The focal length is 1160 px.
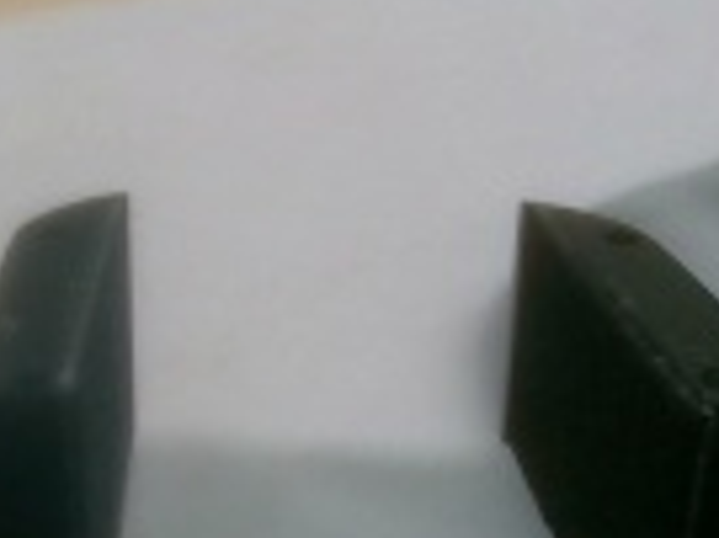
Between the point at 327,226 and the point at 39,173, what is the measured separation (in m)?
0.07

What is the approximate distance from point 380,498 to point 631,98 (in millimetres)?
153

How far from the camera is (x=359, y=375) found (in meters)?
0.21

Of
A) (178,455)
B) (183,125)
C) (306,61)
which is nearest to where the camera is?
(178,455)

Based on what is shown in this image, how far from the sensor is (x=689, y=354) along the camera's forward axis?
0.263ft

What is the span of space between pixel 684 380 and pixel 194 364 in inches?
5.67

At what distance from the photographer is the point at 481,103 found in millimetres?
297

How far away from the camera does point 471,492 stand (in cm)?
19.6

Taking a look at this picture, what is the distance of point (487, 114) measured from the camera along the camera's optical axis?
0.959 feet

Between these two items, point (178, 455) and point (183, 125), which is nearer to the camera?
point (178, 455)

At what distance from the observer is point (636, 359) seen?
3.27 inches

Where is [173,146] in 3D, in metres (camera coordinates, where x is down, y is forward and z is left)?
(-0.029, 0.268, 0.044)

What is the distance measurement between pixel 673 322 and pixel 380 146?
0.640 feet

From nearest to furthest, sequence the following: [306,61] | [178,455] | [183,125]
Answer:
[178,455], [183,125], [306,61]

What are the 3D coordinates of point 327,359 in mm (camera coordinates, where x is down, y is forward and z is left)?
(17, 217, 7)

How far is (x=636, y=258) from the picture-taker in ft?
0.31

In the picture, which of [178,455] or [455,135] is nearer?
[178,455]

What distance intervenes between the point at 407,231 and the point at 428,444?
0.06m

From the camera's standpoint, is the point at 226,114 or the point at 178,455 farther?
the point at 226,114

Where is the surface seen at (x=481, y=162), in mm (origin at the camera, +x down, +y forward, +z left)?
(-25, 276, -27)

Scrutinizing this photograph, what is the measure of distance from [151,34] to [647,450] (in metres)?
0.25

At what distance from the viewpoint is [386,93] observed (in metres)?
0.30

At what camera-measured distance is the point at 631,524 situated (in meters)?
0.09
